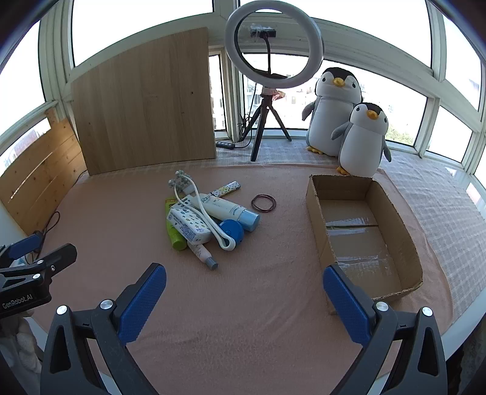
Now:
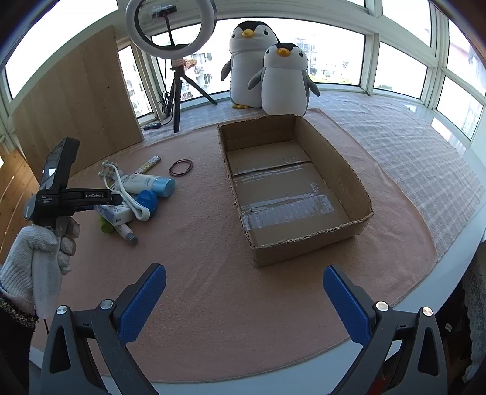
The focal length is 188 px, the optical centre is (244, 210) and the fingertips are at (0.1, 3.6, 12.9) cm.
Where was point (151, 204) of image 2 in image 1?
[237, 236]
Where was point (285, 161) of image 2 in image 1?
[358, 222]
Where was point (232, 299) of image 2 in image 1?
[307, 338]
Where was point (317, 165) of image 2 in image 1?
[382, 230]
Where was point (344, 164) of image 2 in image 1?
[408, 237]
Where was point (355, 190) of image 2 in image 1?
[411, 261]
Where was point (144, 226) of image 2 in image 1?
[224, 254]
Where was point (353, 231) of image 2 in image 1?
[404, 294]
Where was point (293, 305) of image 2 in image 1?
[352, 347]
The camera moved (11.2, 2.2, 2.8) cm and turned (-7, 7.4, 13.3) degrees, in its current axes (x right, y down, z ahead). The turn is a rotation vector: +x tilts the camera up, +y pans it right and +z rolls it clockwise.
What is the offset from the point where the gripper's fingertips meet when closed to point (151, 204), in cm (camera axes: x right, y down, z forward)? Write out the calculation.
Same point in image 1: (237, 236)
Lens distortion: too large to triangulate
Depth by eye ≈ 28.9 cm
Right of the camera ≈ -15.7 cm
Down from the camera ≈ -1.1 cm
From the fingertips = (right, down, depth) - fingertips = (-15.7, -1.1, 28.9) - (0.1, 3.6, 12.9) = (-15.8, -4.7, 16.0) cm
Between the fingers? no
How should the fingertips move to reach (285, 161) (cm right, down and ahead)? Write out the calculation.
Same point in image 1: (358, 222)
Lens distortion: too large to triangulate
Depth by eye ≈ 34.0 cm
Right of the camera ≈ 7.7 cm
Down from the camera ≈ -9.3 cm
From the fingertips = (right, down, depth) - fingertips = (7.7, -9.3, 34.0) - (0.1, 3.6, 12.9) = (7.6, -12.9, 21.1) cm
Between the fingers? no
